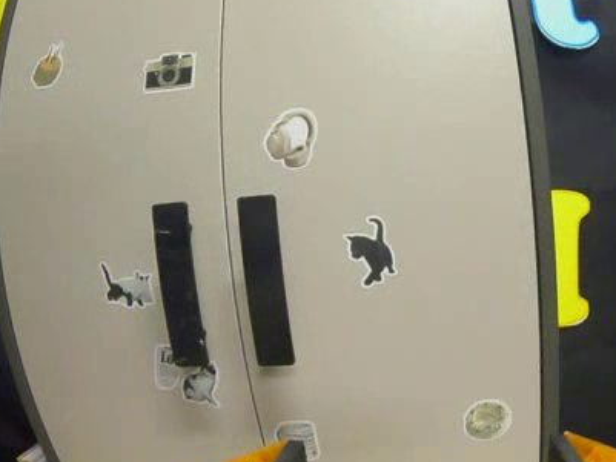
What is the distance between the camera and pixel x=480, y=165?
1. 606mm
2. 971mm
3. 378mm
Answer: 3
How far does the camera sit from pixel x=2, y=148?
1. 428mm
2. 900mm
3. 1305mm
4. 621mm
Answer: 1
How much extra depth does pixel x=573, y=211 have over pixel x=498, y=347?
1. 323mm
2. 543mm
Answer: 2
